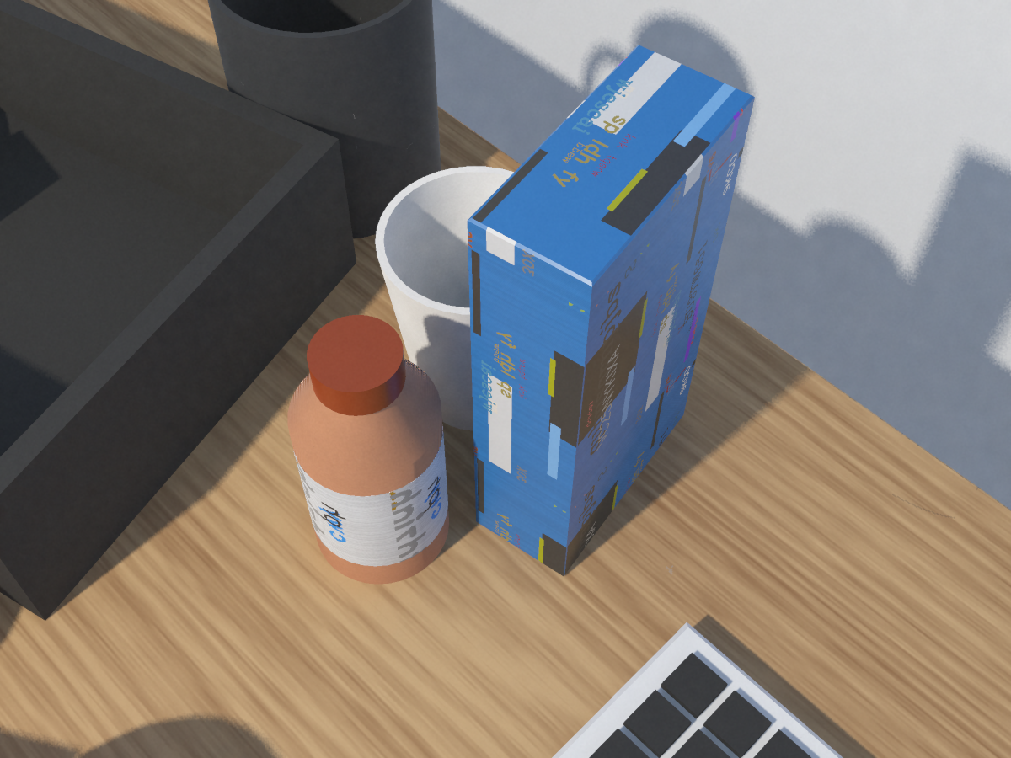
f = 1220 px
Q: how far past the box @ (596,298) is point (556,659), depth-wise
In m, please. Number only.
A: 0.112
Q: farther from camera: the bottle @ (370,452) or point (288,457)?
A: point (288,457)
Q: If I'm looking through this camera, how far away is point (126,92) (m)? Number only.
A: 0.523
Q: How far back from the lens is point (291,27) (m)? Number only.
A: 0.556
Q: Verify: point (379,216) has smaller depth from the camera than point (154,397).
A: no
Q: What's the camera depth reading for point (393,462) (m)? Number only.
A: 0.393
